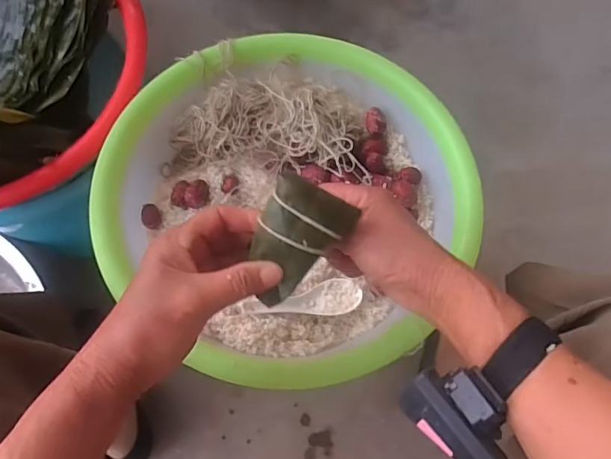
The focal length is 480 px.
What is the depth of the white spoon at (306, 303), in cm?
48.2
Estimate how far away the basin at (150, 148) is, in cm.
49.1
